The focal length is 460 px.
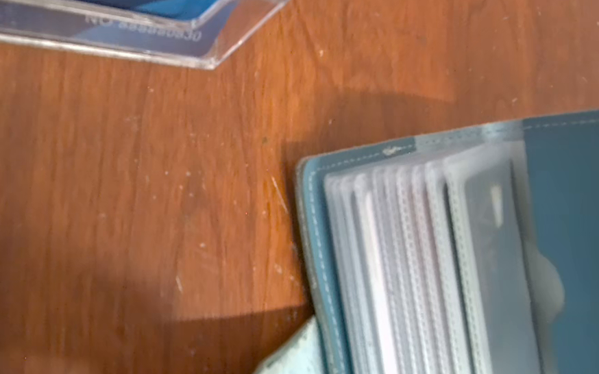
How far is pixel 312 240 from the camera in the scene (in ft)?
0.425

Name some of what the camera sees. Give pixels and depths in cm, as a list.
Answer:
- plastic sleeves (401, 337): 12.6 cm

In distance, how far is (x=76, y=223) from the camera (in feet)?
0.311

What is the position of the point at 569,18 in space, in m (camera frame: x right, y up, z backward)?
(0.137, 0.083, -0.263)

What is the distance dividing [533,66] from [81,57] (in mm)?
210

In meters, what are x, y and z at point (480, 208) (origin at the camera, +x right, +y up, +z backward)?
(0.045, -0.005, -0.130)

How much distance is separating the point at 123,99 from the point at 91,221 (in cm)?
2.7

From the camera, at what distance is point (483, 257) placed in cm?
12.9

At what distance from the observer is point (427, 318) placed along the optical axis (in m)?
0.124

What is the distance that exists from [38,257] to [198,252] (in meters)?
0.037

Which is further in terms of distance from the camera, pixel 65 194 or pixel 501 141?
pixel 501 141

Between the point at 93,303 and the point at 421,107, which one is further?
the point at 421,107

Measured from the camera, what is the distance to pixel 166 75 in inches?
4.32

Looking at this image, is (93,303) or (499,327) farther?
(499,327)

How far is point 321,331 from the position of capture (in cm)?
13.3

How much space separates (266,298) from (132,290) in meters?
0.038

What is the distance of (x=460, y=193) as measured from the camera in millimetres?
122

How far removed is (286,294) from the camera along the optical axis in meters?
0.132
